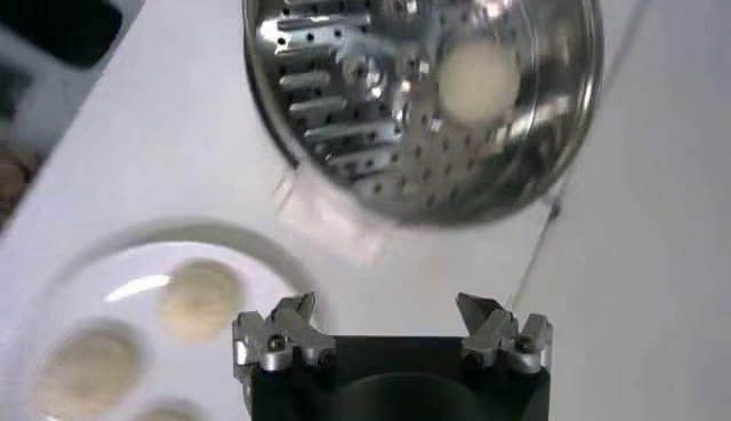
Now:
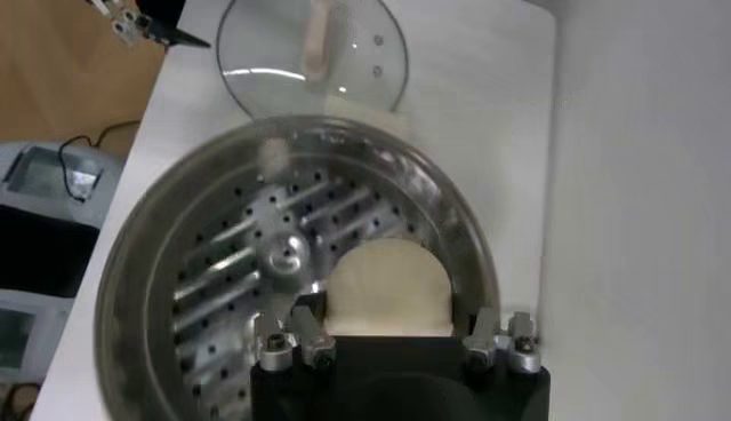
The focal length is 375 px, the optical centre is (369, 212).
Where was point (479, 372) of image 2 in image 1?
on the gripper
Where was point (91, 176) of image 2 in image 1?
out of view
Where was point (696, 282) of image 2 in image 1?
out of view
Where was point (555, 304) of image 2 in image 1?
[597, 154]
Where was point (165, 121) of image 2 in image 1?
out of view
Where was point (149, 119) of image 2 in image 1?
out of view
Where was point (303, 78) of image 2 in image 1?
out of view
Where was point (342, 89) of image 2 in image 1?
out of view
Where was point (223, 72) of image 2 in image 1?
out of view
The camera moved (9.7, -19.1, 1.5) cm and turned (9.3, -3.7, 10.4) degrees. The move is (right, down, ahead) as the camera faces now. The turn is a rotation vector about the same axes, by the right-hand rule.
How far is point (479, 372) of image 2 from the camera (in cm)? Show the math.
Match in image 1: it moves with the camera, so can't triangulate
Depth by eye ≈ 14.5 cm
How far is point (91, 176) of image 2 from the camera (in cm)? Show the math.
Match in image 1: out of view, so can't triangulate
Depth by eye ≈ 98.8 cm
